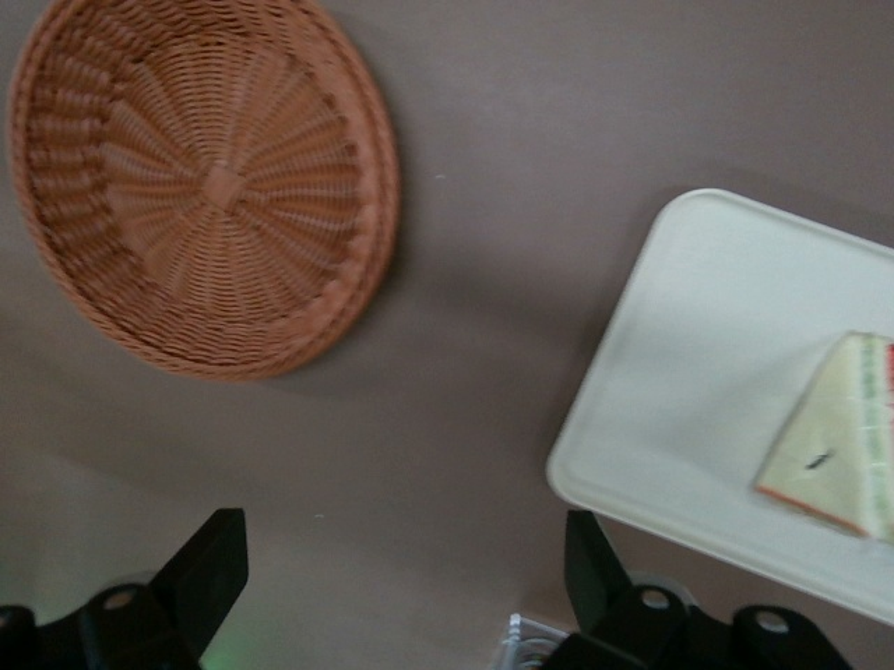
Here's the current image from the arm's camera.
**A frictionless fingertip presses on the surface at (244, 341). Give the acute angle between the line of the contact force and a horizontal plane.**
around 35°

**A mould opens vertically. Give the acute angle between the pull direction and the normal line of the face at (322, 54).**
around 55°

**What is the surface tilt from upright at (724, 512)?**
around 89°

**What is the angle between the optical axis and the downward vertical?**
around 19°

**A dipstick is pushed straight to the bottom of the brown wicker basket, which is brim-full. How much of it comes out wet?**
around 4.3 cm

